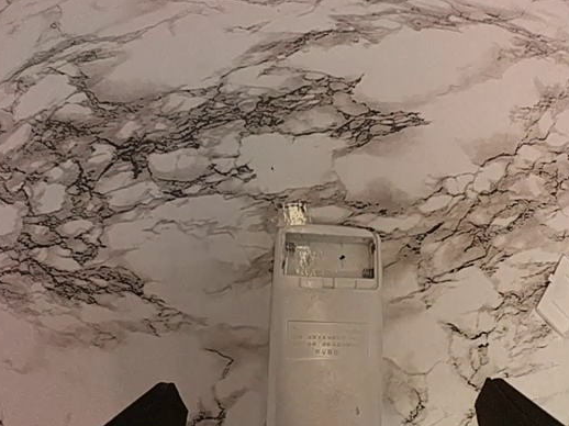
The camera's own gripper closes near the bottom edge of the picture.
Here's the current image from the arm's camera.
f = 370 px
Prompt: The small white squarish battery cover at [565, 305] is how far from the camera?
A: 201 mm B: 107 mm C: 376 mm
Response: A: 201 mm

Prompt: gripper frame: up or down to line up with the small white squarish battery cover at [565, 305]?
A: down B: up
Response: A: down

